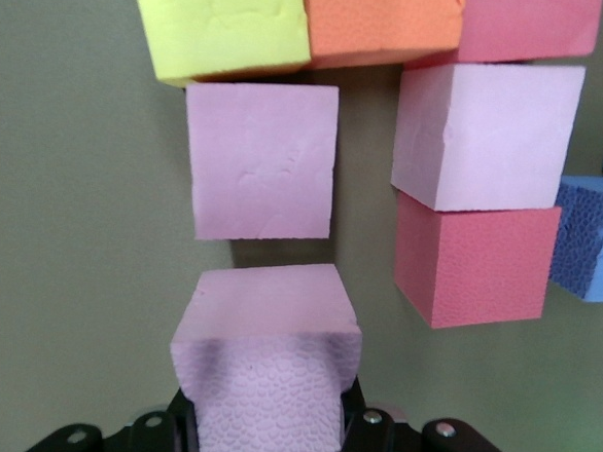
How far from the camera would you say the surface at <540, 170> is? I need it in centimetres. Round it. Around 18 cm.
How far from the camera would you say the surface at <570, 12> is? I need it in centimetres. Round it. Around 16 cm.
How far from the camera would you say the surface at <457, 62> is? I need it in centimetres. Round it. Around 16 cm.
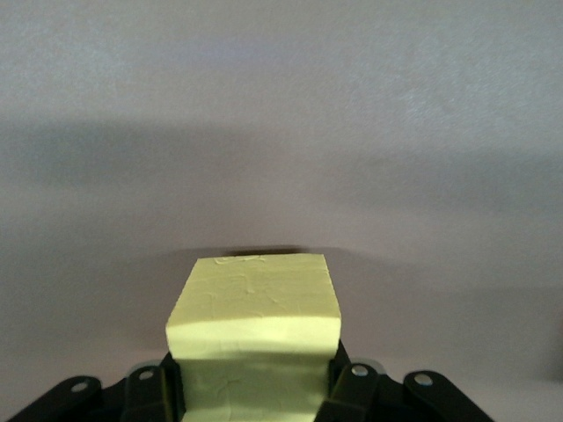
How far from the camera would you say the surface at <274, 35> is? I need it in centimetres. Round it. Around 16 cm.
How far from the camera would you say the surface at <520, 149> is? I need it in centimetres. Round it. Around 18 cm.
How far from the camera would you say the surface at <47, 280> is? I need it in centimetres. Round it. Around 20 cm.
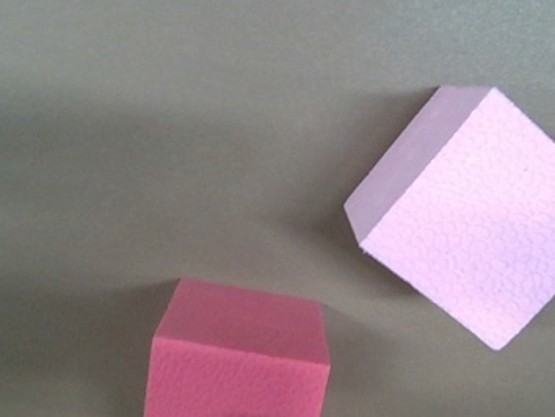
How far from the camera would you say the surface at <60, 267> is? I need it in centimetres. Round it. Around 25 cm.
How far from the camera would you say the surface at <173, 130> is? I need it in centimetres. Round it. Around 24 cm.
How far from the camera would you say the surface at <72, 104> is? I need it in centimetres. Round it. Around 24 cm.
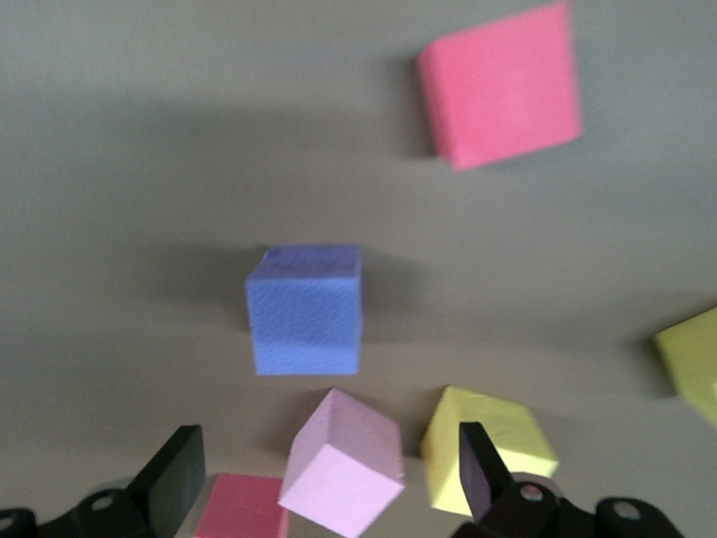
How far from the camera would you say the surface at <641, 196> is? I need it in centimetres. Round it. Around 27 cm.
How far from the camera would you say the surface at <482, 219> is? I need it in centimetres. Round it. Around 28 cm.
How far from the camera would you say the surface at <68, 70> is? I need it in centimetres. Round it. Around 26 cm.
